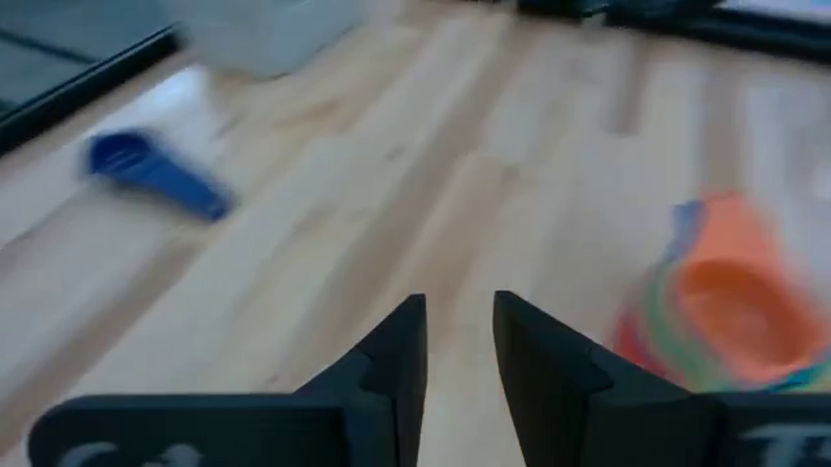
- What lateral correction lines the TCP up with the orange cup @ 734,305?
- 14.4 cm right
- Along the direction of approach, how far does the orange cup @ 734,305 lie ahead of the tips?
- 8.5 cm
